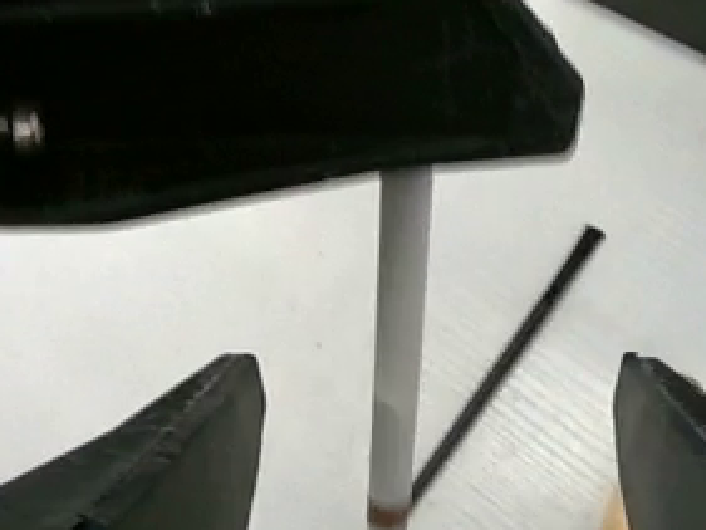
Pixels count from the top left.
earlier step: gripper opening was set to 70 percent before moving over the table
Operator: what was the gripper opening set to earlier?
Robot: it was set to 70 percent.
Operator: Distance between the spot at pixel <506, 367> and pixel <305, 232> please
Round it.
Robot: 4 inches.
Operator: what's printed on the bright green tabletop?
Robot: the tabletop is white, not green
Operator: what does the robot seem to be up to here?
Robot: it looks like the gripper is open over a table, maybe about to pick up one of the thin sticks.
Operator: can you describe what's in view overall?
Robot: a pale tabletop is seen from above, with two dark gripper fingers reaching in from the lower corners. a long whitish-grey stick or tube and a thin black rod lie between them, close together near the bottom. a big black object covers much of the top of the view.
